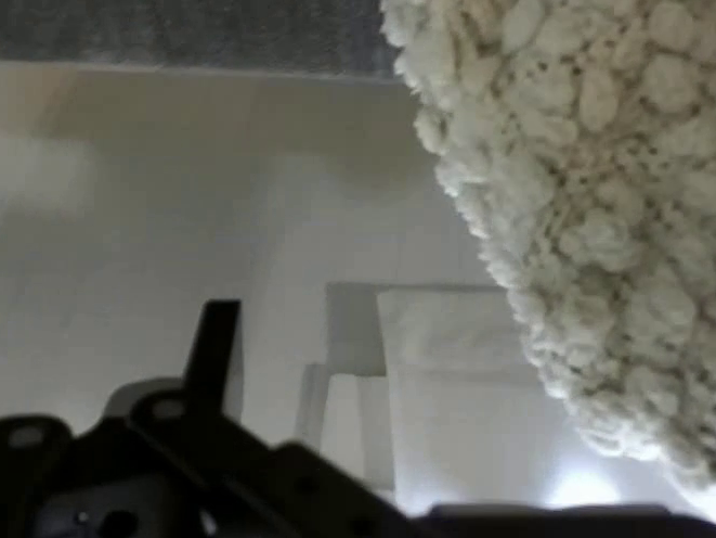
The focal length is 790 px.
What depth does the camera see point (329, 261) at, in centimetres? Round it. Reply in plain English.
The camera is separated from point (329, 261) by 80 cm.
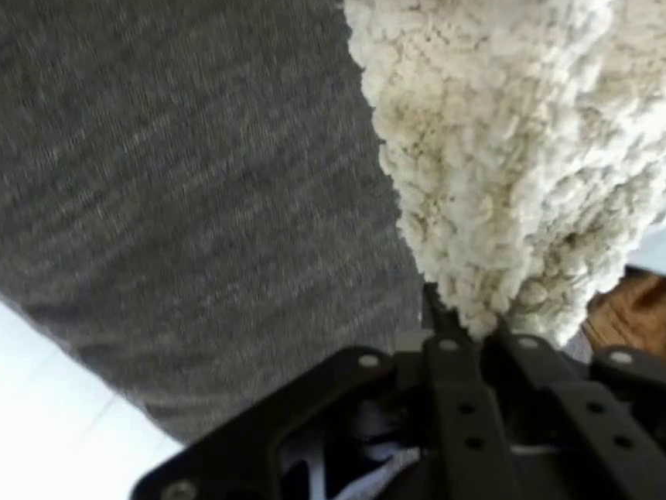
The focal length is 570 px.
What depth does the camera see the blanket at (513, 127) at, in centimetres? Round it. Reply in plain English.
The camera is separated from the blanket at (513, 127) by 13 cm.
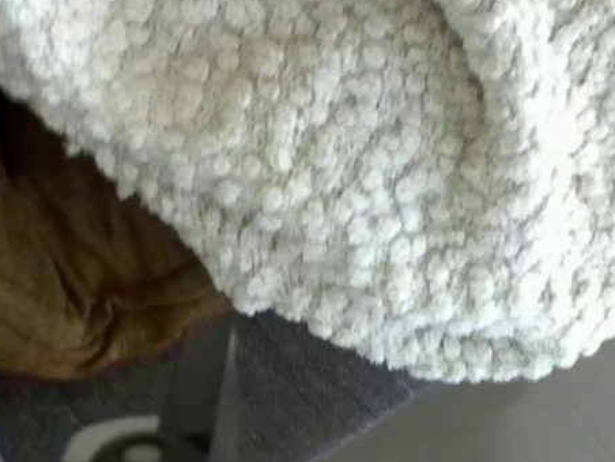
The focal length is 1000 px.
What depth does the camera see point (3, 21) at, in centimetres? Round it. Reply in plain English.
The camera is separated from point (3, 21) by 39 cm.
